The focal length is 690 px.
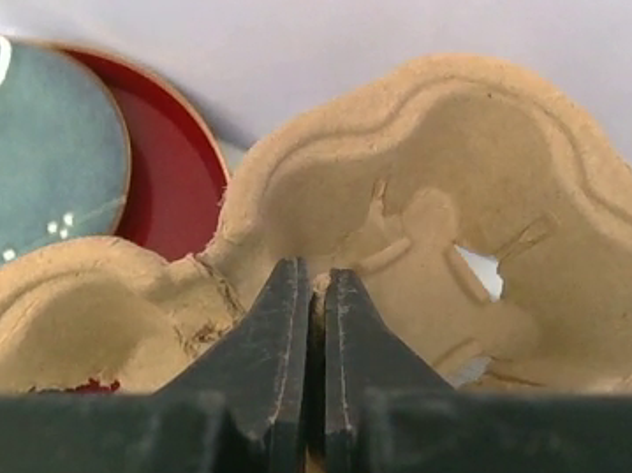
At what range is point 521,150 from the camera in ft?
0.485

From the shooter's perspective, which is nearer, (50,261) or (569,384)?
(50,261)

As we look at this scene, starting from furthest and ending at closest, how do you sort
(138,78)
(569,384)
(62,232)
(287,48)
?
1. (138,78)
2. (62,232)
3. (287,48)
4. (569,384)

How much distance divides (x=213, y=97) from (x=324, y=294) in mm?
326

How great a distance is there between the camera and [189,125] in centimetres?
43.5

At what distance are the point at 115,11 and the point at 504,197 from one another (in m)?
0.311

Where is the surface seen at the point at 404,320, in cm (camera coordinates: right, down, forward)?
(2.0, 1.9, 16.1)

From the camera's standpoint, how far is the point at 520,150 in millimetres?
148

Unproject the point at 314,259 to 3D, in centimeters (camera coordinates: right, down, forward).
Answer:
(0.0, 0.5, 16.1)

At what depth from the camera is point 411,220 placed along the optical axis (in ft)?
0.537

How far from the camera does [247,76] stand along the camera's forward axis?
385 millimetres

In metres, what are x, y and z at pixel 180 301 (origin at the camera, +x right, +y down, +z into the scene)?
(-0.027, 0.013, 0.139)

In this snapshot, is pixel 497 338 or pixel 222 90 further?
pixel 222 90

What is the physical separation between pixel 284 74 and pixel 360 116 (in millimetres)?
230

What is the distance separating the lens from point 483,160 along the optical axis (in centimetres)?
15.5

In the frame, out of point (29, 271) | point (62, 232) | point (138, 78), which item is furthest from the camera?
point (138, 78)

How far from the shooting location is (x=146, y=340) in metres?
0.144

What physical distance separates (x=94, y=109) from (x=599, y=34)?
0.307m

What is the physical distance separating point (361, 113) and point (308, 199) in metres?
0.022

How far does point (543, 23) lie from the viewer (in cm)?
24.8

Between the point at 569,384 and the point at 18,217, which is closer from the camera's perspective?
the point at 569,384

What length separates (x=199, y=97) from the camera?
437mm

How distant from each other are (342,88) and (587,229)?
0.737ft
